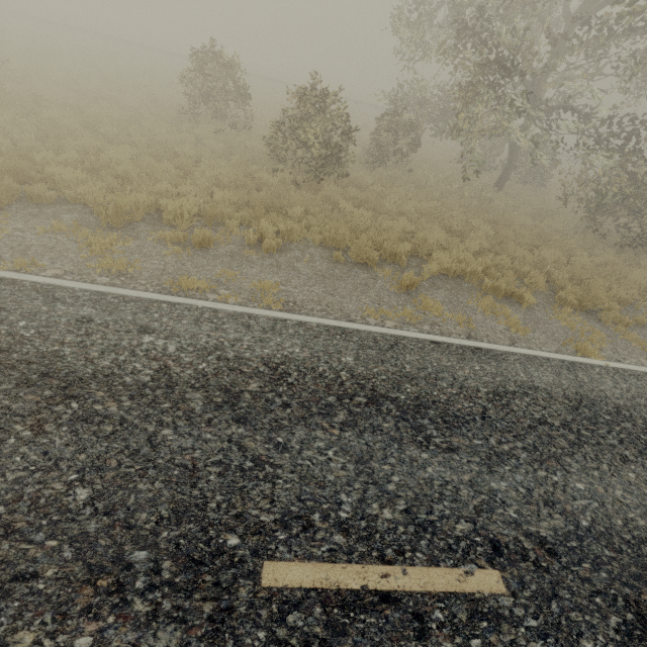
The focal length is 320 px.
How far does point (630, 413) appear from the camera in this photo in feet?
17.5

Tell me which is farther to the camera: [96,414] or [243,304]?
[243,304]

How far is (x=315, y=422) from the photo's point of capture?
395 cm

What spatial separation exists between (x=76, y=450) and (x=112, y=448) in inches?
12.2

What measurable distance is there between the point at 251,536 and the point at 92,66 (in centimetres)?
2753

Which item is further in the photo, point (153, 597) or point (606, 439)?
point (606, 439)

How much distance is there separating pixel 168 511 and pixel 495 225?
12723 millimetres

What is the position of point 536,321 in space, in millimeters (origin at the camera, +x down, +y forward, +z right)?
(-35, 7531, 4954)

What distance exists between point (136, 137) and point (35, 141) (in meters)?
2.71

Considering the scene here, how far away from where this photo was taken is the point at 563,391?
5.44 metres

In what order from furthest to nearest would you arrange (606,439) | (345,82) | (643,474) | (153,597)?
1. (345,82)
2. (606,439)
3. (643,474)
4. (153,597)

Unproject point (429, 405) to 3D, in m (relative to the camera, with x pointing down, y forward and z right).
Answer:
(1.16, 4.55, 1.49)

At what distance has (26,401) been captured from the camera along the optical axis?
11.2ft

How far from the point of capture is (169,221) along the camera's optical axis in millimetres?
7430

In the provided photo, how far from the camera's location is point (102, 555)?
2582 millimetres

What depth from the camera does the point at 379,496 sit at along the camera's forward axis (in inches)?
134

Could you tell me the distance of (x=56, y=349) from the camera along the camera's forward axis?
4.01 metres

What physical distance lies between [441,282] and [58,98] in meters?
15.7

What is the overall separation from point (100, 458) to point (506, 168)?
19.0 m

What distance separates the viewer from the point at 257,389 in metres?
4.16

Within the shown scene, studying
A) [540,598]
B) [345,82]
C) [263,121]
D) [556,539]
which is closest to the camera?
[540,598]

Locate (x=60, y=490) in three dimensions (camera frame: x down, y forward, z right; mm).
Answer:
(1479, 2859, -2328)
